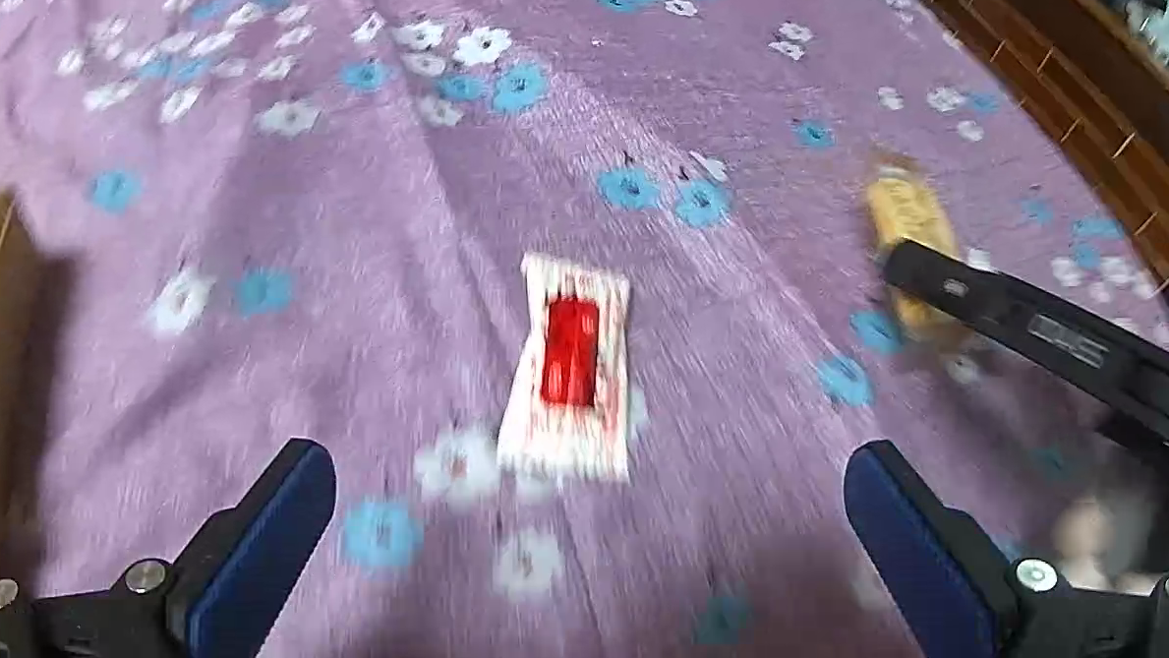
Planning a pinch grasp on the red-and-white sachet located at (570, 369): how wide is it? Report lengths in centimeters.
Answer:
approximately 3.5 cm
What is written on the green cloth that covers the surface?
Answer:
The cloth is purple, with a flower pattern.
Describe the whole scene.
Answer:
Two dark gripper fingers with blue pads reach in over a purple cloth patterned with white and blue flowers. A small white packet with a red middle lies between them, and a yellowish wrapped item is on the right, partly behind a black tool or arm. A brown edge with a line pattern runs along the upper right.
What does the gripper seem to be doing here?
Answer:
Probably reaching for a small wrapped item
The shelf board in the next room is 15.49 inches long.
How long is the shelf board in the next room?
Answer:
15.49 inches
